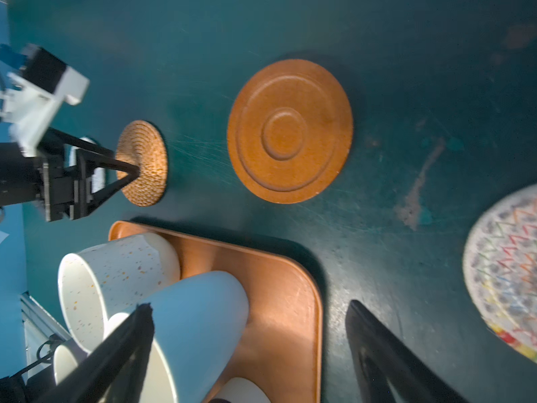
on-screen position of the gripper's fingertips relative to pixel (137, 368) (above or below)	above
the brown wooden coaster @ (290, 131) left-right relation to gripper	right
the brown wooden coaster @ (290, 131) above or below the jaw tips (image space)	above
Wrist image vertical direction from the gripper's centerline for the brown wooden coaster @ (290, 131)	up
